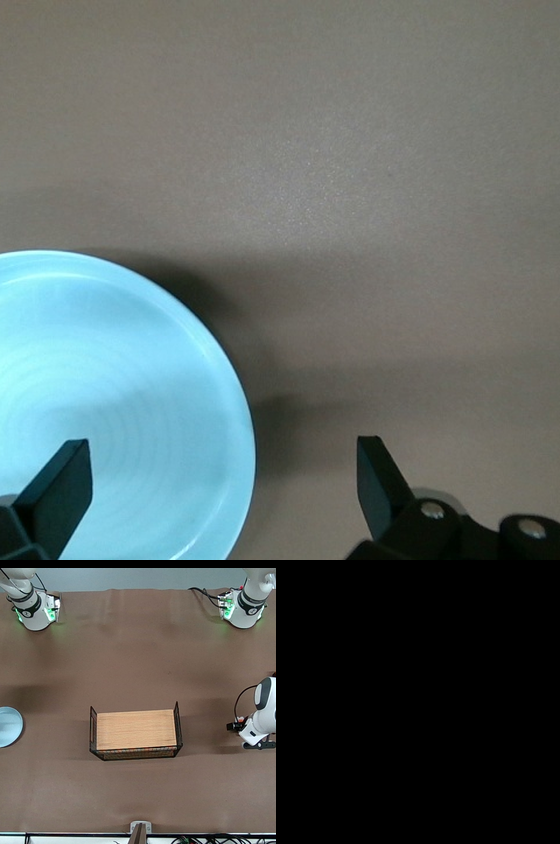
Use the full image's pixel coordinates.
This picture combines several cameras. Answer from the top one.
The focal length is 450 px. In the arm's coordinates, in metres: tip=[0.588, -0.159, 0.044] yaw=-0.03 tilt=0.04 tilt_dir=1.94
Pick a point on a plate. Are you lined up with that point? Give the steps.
Plate: pixel (53, 397)
Where the gripper would land: (231, 401)
Gap right in the image ≈ -0.088 m
Gap up in the image ≈ 0.000 m
Image right, in the arm's axes = (cos(yaw), sin(yaw)) = (cos(-0.03), sin(-0.03)) = (1.000, -0.030)
Image up, in the arm's axes = (-sin(yaw), cos(yaw)) = (0.030, 1.000)
Move = gap right × image right + gap up × image up = -0.088 × (1.000, -0.030) + 0.000 × (0.030, 1.000) = (-0.088, 0.003) m
New position = tip + move = (0.588, -0.159) + (-0.088, 0.003) = (0.500, -0.156) m
Length of the move = √((-0.088)² + 0.003²) = 0.088 m
Lined up (within 0.02 m)? 0.088 ≥ 0.02, so no
